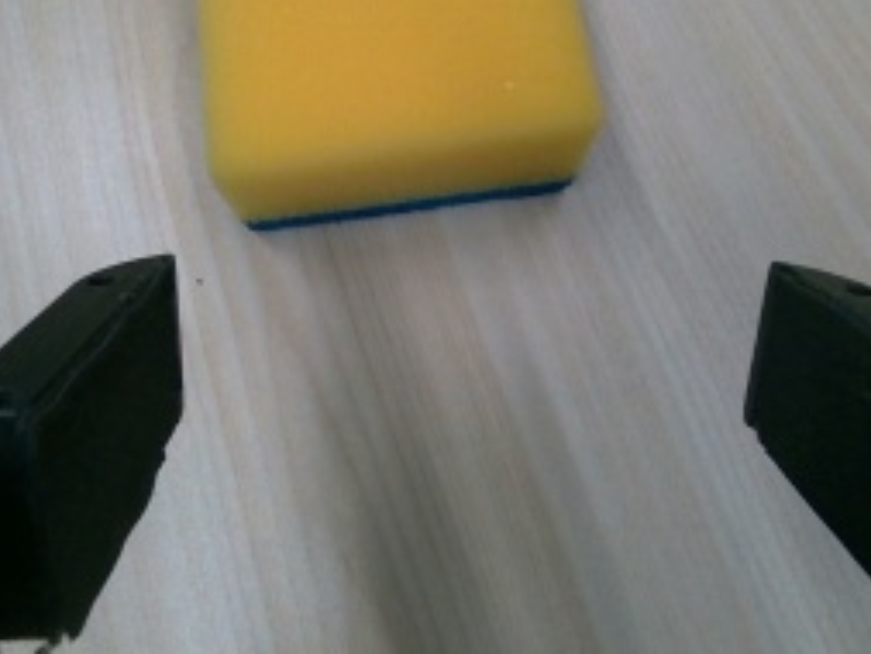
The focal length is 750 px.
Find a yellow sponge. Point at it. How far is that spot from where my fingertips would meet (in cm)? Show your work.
Where the fingertips would meet: at (450, 284), depth ≈ 11.2 cm
Yellow sponge: at (404, 91), depth ≈ 13.1 cm
Ahead = object depth - fingertip depth = 13.1 - 11.2 = 1.9 cm
Right of the fingertips ≈ -0.7 cm
Down from the fingertips ≈ -3.3 cm
Total distance = √(ahead² + right² + down²) = √(1.9² + (-0.7)² + (-3.3)²) = 3.9 cm
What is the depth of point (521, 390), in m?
0.150
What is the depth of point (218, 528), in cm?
14.5
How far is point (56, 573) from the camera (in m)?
0.061
